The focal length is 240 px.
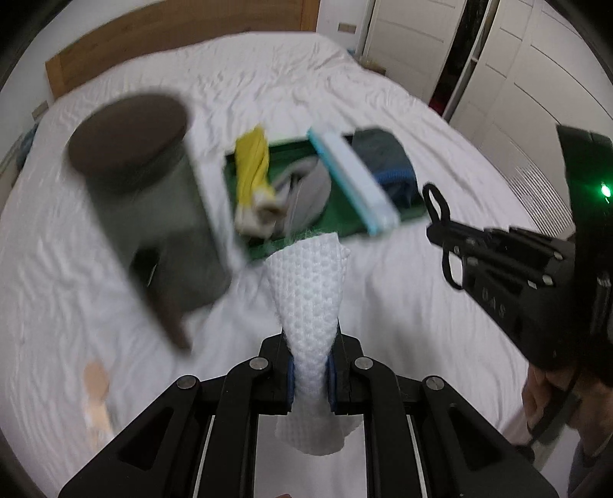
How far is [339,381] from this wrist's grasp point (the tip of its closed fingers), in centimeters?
5.9

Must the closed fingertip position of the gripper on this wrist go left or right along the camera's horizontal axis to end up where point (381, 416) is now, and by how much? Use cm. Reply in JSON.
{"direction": "right", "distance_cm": 2.1}

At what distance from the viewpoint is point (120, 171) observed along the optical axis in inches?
3.55

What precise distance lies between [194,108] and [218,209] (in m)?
0.39

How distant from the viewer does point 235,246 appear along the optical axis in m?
0.30

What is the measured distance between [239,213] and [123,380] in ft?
0.88

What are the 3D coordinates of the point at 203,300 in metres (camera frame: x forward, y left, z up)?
(0.241, 0.115, -0.046)

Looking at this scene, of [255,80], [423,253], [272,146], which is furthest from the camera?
[255,80]

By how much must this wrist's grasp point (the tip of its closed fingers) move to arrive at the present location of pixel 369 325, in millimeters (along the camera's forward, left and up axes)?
(140, -75, -45)

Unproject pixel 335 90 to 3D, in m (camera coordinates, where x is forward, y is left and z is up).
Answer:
(0.586, -0.084, 0.519)

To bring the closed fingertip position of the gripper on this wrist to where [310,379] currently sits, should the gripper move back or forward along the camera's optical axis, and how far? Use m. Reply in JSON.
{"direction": "back", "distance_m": 0.040}

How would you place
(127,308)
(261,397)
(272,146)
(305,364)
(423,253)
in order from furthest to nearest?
(272,146) > (423,253) > (127,308) > (305,364) > (261,397)

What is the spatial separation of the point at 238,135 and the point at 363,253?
0.34 meters

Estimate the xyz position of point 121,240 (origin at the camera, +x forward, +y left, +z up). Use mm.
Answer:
(135, 140, 14)

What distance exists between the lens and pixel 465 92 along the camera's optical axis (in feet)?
2.85

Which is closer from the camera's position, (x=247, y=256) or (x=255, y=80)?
(x=247, y=256)

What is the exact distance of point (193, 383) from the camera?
0.07 meters

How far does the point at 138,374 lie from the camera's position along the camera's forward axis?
0.671ft

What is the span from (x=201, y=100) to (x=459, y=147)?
733 millimetres

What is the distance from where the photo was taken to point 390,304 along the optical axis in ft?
0.94

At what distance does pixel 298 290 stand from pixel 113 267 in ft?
1.08

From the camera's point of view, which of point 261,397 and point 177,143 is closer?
point 261,397

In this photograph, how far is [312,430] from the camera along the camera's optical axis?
0.09 metres

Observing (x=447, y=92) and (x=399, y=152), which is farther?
(x=447, y=92)

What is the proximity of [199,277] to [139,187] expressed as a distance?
0.12m

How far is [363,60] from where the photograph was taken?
49.64 inches

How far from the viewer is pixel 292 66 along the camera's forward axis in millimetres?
695
